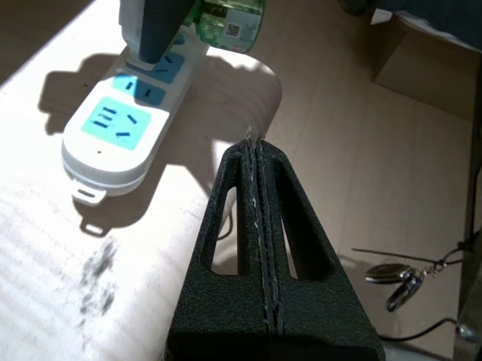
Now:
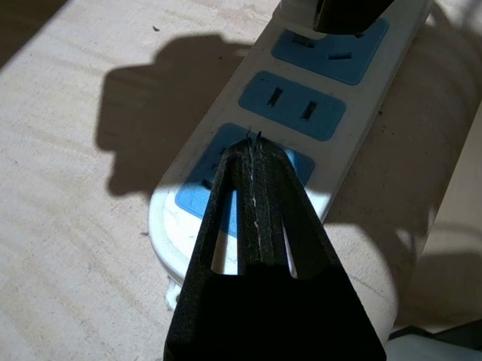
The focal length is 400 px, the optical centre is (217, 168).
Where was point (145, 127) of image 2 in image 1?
hidden
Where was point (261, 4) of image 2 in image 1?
hidden
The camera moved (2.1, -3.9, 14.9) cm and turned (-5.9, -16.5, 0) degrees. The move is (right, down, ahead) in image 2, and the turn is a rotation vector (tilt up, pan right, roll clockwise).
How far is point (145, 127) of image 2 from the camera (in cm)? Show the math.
Match in image 1: hidden, so can't triangulate
Depth ≈ 19.0 cm
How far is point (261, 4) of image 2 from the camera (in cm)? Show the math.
Match in image 1: hidden, so can't triangulate
Depth ≈ 22.1 cm
